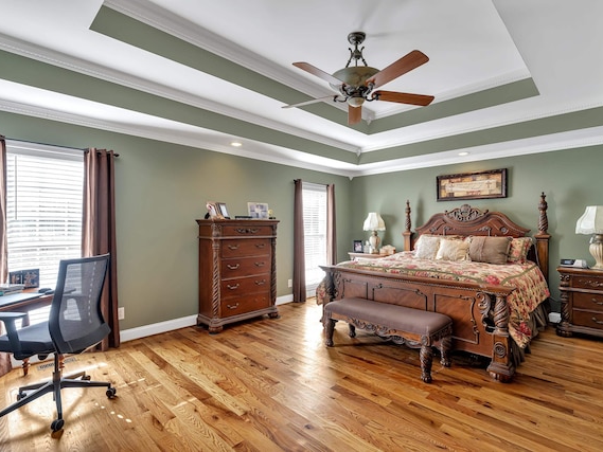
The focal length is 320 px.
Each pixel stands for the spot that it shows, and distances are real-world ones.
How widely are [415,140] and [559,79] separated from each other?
84.1 inches

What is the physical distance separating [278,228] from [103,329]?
3.01 meters

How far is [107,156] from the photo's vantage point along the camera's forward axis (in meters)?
3.45

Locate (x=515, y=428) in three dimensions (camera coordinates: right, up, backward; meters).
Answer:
(1.37, -1.30, -2.02)

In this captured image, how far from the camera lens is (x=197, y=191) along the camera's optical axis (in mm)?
4260

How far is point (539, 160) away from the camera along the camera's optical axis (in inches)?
171

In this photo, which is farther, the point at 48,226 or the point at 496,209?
the point at 496,209

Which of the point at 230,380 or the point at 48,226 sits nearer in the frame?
the point at 230,380

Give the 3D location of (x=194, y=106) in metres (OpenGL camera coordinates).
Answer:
(-1.17, 1.31, -3.56)

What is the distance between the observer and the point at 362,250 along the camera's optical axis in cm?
600

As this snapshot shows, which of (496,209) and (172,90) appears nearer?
(172,90)

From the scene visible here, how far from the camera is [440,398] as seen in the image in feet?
7.86

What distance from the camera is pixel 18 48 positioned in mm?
2510

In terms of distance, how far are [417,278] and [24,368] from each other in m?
3.66

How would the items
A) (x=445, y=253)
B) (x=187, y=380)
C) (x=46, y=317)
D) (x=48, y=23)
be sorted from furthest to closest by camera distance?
(x=445, y=253) → (x=46, y=317) → (x=187, y=380) → (x=48, y=23)

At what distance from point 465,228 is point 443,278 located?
2.17 m

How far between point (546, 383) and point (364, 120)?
12.1 feet

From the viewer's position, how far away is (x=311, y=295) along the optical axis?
5794 mm

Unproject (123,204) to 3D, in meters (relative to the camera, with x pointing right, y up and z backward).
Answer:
(-1.98, 0.24, -3.65)

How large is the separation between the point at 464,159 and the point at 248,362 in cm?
429

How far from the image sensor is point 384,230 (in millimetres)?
5946

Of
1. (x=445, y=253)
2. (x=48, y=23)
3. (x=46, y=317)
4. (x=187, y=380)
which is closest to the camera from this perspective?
(x=48, y=23)

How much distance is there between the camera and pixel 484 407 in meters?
2.27
